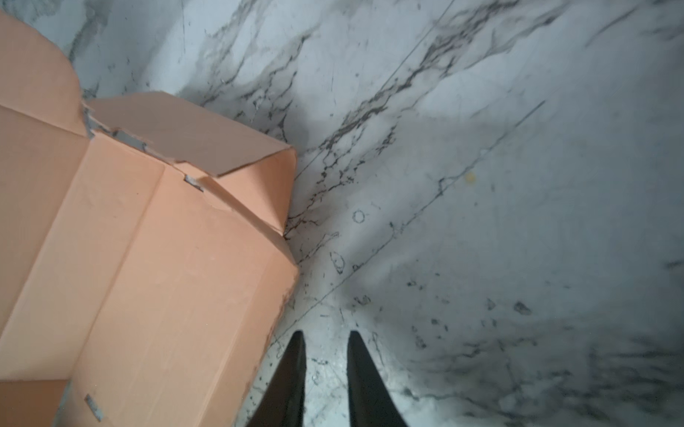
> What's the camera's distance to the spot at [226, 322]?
Around 13.5 centimetres
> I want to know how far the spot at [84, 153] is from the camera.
Around 13.6 centimetres
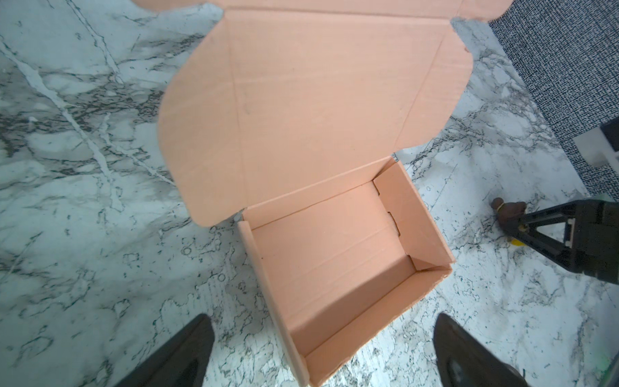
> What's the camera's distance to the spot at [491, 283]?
Around 25.5 centimetres
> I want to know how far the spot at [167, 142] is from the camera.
Around 8.3 centimetres
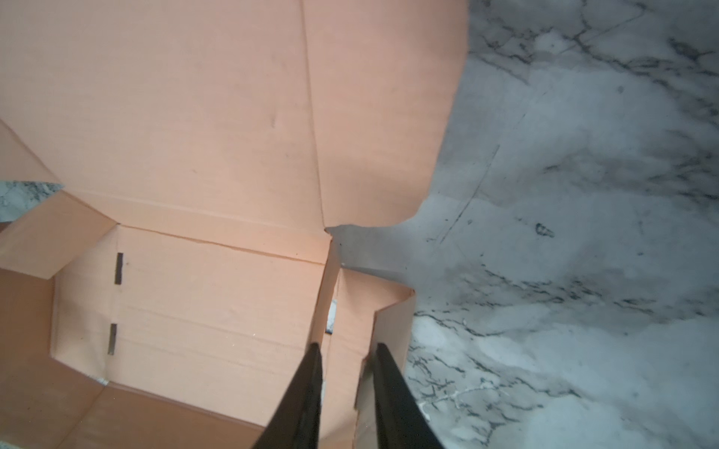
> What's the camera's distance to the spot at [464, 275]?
Around 13.0 centimetres
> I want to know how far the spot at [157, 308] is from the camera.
Around 15.7 centimetres
